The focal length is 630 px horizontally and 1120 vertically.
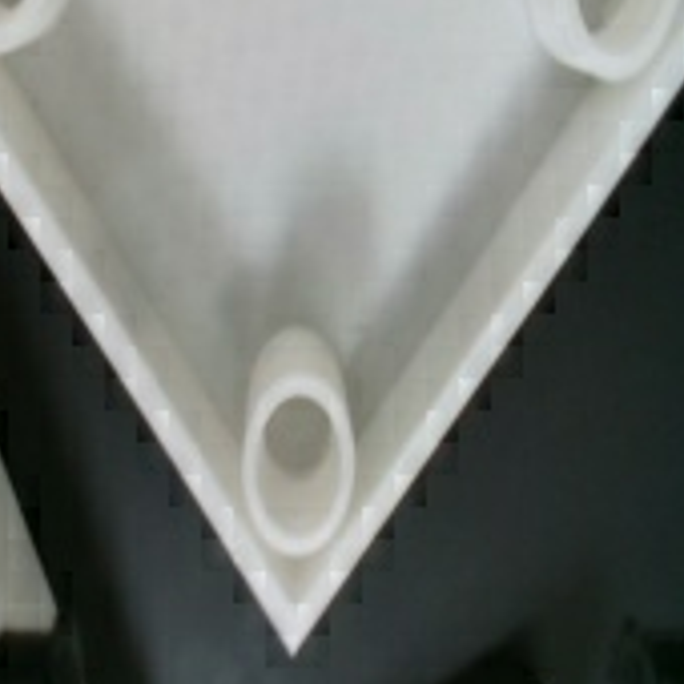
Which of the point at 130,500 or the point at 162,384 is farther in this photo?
the point at 130,500

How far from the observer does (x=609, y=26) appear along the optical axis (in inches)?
7.18

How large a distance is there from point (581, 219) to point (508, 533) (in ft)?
0.243

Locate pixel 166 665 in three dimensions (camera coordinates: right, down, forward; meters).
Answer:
(-0.061, 0.063, 0.218)

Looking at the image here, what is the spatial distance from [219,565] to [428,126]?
0.106 m

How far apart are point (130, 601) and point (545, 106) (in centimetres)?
16.2

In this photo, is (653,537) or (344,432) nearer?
(344,432)

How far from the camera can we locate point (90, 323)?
0.555 feet

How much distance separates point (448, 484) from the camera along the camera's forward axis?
0.221m

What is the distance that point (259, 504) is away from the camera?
0.602 ft

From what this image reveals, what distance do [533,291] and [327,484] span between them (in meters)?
0.068

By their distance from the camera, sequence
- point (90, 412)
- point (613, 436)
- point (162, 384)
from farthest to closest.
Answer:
point (613, 436) > point (90, 412) > point (162, 384)

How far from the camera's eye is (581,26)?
0.567 ft

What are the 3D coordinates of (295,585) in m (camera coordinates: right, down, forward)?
(-0.014, 0.041, 0.191)

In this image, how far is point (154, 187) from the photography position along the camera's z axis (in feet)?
0.622

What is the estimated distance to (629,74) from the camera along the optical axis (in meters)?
0.175

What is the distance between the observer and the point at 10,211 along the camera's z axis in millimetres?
187

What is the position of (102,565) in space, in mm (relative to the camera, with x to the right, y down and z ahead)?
(-80, 42, 209)

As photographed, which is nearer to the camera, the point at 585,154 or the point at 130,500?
the point at 585,154

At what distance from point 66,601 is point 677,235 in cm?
21.4

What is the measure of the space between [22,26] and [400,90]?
105 mm

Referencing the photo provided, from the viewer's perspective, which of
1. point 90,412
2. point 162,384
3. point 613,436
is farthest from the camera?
point 613,436

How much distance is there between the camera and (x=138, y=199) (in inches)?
7.46
